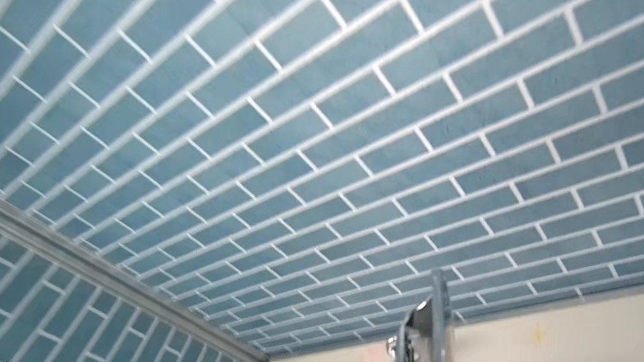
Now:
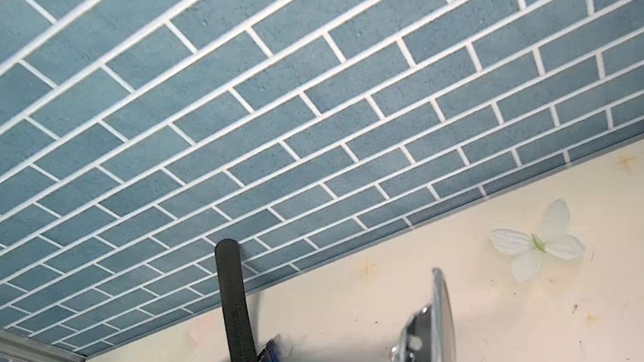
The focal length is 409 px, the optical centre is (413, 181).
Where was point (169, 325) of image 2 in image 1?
[341, 346]
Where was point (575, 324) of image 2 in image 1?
out of view
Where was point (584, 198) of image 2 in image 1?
out of view
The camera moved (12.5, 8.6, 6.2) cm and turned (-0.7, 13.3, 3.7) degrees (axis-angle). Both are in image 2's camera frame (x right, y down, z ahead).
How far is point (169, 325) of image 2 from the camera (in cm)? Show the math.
In image 1: (341, 346)
Lens distortion: small, but non-square pixels can throw off triangulation
Estimated depth ~ 76.4 cm
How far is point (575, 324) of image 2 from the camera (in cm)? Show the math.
In image 1: out of view, so can't triangulate
Estimated depth ~ 43.1 cm
